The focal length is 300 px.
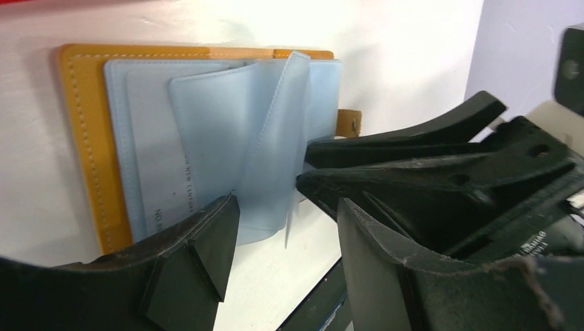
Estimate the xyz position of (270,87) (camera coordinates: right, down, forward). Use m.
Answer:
(-0.014, -0.043, 0.159)

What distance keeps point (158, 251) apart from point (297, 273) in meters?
0.196

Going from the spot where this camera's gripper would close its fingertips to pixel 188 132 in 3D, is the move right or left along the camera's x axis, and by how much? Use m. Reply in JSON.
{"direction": "left", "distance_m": 0.042}

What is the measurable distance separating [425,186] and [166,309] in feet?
0.402

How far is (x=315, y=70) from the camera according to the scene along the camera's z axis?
0.183m

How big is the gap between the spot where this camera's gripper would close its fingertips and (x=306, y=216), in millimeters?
99

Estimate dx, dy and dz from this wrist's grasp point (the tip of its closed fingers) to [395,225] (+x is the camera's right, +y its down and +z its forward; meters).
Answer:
(0.057, 0.013, 0.008)

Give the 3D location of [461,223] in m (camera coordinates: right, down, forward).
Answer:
(0.085, 0.028, 0.152)

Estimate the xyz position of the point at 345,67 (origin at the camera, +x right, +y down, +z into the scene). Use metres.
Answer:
(0.038, -0.079, 0.231)

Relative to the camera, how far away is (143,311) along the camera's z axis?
0.060 m

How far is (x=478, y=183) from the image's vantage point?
135 millimetres

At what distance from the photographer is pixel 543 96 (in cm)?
57.4

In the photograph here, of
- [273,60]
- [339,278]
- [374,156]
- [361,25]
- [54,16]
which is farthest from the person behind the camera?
[339,278]

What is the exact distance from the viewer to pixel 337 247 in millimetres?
314

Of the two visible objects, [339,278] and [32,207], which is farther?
[339,278]

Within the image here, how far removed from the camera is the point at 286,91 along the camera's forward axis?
163 mm

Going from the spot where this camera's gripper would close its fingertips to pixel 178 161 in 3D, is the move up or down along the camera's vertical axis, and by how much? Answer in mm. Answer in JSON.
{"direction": "up", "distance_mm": 20}

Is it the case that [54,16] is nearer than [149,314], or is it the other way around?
[149,314]

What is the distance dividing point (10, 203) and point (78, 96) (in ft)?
0.130

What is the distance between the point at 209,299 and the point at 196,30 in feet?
0.356

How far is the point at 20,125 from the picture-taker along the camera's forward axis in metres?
0.091

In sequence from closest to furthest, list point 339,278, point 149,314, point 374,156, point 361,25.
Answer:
point 149,314, point 374,156, point 361,25, point 339,278

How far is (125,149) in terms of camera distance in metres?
0.113

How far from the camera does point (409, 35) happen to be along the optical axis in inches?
12.39

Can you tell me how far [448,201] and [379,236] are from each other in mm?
79

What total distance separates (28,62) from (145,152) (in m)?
0.044

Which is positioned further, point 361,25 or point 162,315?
point 361,25
